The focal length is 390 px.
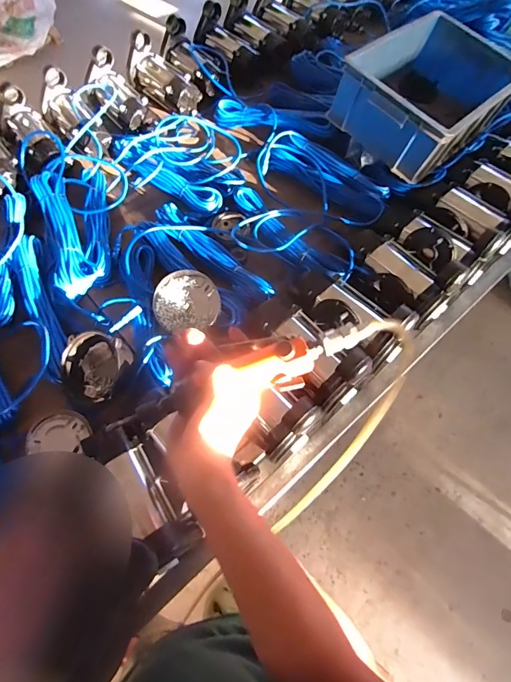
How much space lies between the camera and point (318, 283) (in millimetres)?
802

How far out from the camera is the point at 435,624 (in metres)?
1.415

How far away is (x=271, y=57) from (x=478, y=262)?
935 millimetres

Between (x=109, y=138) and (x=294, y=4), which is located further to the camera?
(x=294, y=4)

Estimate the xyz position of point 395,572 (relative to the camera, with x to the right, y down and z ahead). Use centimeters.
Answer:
(49.2, 82.0, 145.3)

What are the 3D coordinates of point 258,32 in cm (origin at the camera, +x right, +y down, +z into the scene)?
(0.8, -109.3, 133.1)

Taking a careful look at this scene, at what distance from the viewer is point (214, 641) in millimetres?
455

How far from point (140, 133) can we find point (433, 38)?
0.854 meters

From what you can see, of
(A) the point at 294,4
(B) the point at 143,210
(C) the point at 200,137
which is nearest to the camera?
(B) the point at 143,210

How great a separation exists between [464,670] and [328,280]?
1.462 m

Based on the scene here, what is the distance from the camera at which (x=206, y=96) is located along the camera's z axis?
1.157 metres

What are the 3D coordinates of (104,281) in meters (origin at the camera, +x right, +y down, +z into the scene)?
(-0.349, -0.139, 0.870)

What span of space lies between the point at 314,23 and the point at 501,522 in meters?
1.910

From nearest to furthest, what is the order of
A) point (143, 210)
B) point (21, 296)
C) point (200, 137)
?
point (21, 296) → point (143, 210) → point (200, 137)

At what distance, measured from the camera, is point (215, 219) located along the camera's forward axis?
949mm

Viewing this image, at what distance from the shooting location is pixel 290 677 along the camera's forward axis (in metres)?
0.338

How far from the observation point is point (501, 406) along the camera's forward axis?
5.806 feet

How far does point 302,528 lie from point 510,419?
102.3 centimetres

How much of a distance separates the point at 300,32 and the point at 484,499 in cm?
182.4

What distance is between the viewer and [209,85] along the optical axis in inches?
45.43

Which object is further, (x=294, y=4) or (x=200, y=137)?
(x=294, y=4)

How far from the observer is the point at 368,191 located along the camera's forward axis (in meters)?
0.974

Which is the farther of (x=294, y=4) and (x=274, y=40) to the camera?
(x=294, y=4)
